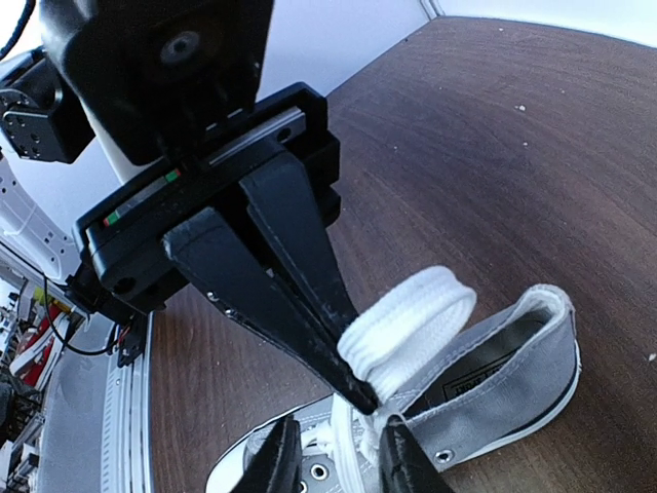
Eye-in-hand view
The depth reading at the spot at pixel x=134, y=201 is 0.096 m.
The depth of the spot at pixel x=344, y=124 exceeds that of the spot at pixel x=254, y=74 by 0.401 m.
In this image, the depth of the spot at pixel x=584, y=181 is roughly 0.208 m.
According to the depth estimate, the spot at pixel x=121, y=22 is 0.035 m from the camera.
